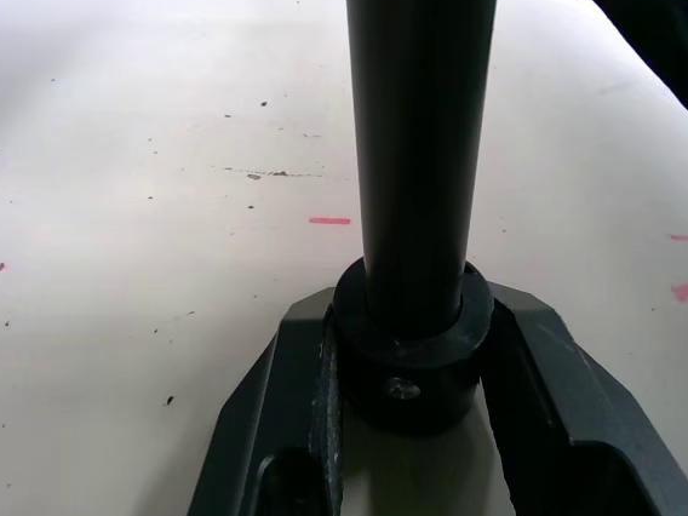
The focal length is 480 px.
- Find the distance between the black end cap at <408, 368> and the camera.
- 7.2 cm
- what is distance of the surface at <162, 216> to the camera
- 13.6 cm
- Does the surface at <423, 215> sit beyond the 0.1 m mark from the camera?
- No
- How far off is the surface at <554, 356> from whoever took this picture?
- 6.5 cm
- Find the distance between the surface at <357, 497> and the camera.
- 8.3 cm
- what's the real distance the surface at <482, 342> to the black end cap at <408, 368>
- 1.3 cm
